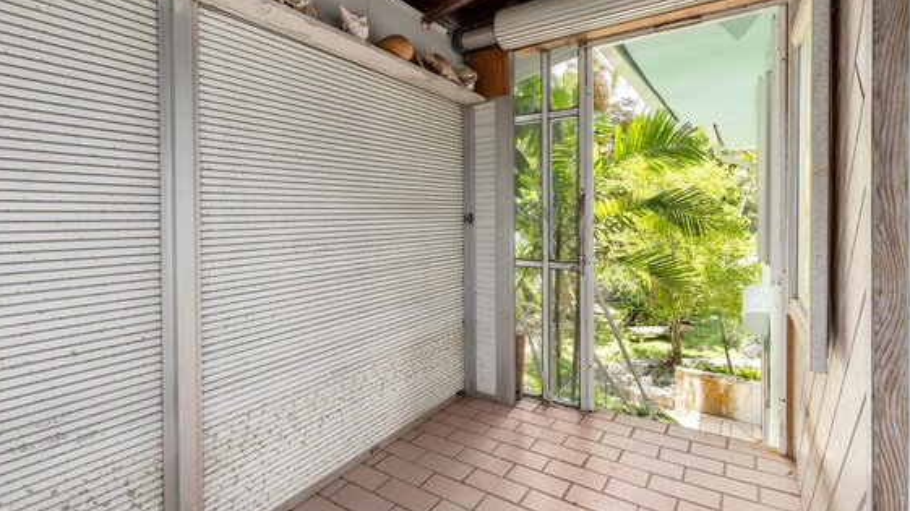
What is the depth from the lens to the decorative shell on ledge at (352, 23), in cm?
238.3
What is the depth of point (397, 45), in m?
2.639
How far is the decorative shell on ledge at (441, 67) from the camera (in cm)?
300.8
